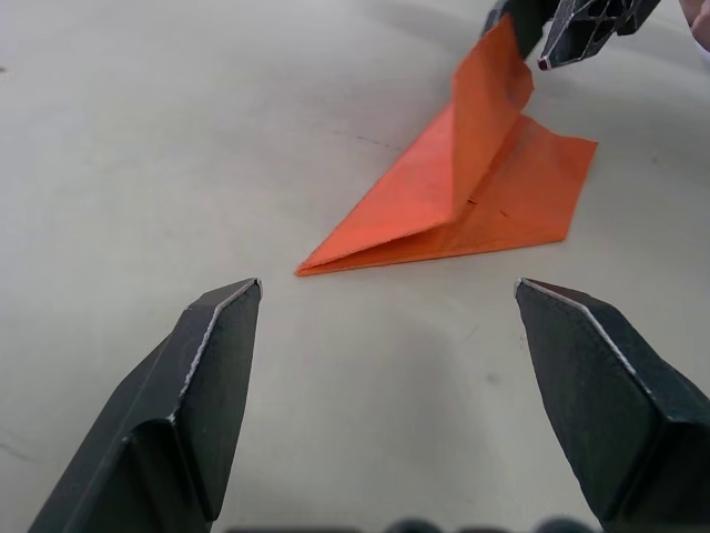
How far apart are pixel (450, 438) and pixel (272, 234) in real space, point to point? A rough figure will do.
9 centimeters.
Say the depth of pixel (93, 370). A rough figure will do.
11 centimeters.
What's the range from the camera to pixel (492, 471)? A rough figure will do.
11 centimeters.
